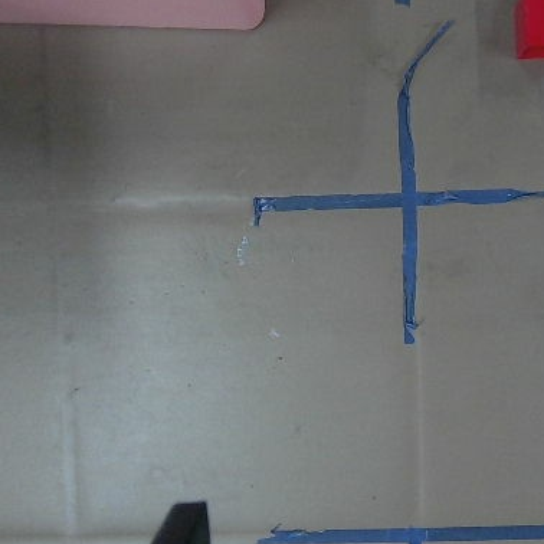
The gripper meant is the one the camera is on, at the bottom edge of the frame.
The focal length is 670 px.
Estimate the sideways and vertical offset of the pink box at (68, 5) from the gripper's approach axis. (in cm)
The gripper should go 19.2cm to the left and 20.0cm up.
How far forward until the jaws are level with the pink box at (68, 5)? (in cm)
Roughly 26.8cm.
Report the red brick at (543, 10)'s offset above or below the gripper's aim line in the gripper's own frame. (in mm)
Move 203mm up.
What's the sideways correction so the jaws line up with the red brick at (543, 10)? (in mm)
Close to 106mm to the right.
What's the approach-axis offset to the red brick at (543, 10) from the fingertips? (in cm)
29.2cm more.
